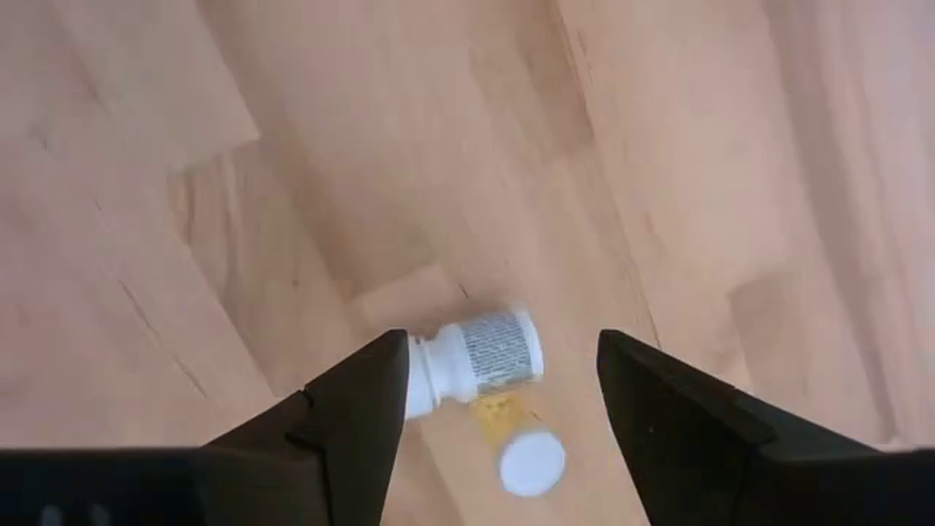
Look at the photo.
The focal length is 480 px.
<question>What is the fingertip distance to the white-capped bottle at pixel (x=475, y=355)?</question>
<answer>approximately 9.1 cm</answer>
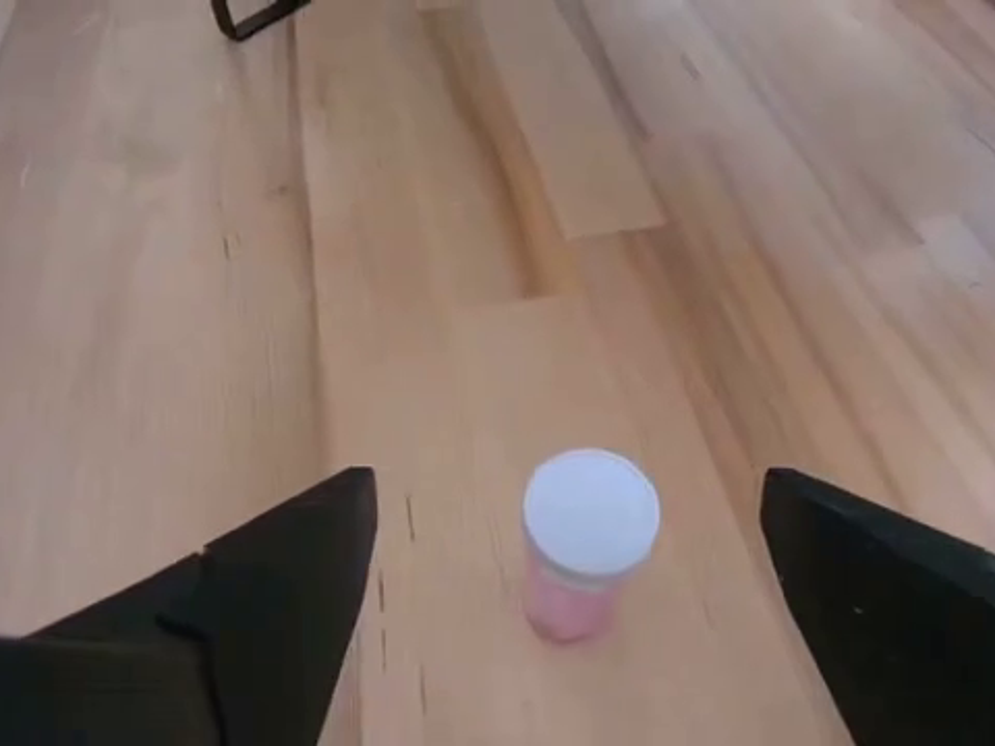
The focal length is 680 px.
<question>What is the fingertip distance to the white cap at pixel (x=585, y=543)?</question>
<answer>approximately 1.9 cm</answer>
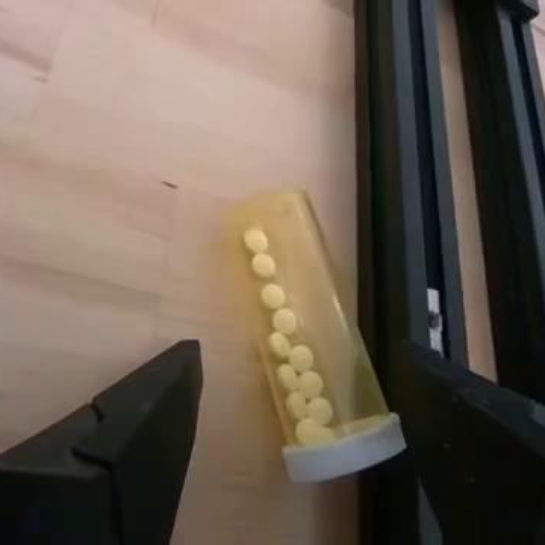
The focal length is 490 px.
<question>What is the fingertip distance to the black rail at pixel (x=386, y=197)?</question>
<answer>approximately 5.3 cm</answer>
